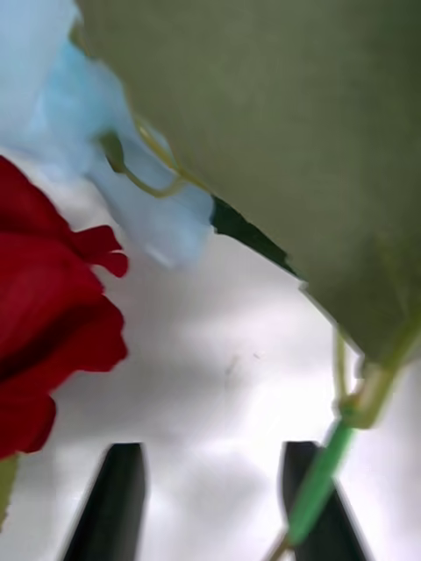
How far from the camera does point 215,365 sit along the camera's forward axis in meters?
0.11

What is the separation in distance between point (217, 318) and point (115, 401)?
43mm

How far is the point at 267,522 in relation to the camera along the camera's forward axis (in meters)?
0.12

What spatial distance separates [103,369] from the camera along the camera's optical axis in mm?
109

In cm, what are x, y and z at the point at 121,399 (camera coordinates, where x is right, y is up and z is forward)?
(-2.7, -3.8, 11.1)

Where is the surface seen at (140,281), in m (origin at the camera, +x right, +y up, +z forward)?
(-0.020, 0.000, 0.107)

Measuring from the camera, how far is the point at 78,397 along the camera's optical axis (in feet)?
0.36

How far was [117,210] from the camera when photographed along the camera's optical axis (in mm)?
104

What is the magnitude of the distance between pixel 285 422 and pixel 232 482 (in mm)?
28

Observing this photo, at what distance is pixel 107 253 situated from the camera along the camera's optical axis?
0.10 metres

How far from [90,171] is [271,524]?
13.5cm

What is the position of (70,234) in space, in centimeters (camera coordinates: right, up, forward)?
(-4.1, 1.4, 10.5)

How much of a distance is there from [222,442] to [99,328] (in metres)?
0.06

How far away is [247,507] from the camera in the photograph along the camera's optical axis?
0.392ft

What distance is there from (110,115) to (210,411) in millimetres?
98

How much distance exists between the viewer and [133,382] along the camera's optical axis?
0.365 ft

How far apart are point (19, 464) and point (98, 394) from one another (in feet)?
0.11

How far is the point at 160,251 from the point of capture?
107 mm
